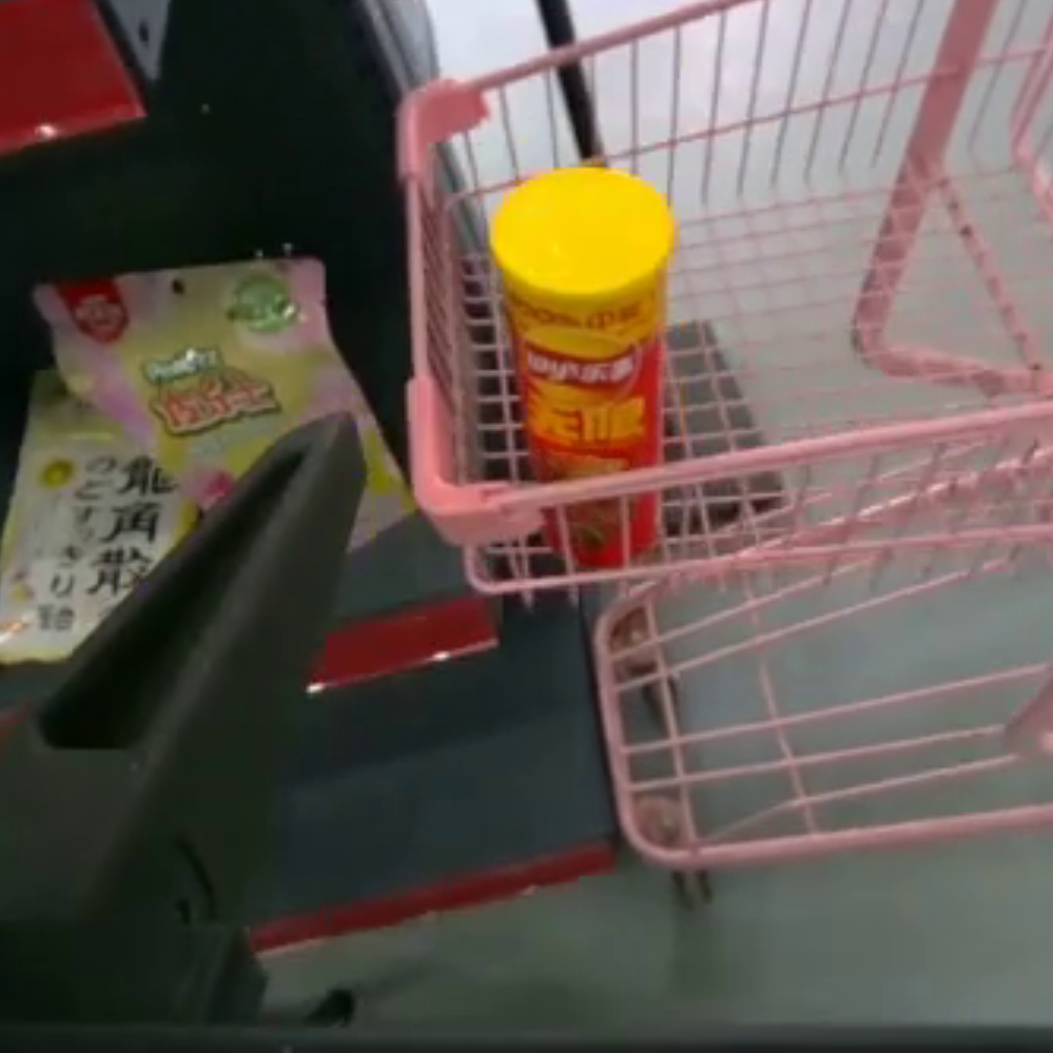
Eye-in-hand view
From the image, the width of the yellow lid is estimated at 6.7 cm.
In camera coordinates, the yellow lid has a depth of 38.9 cm.
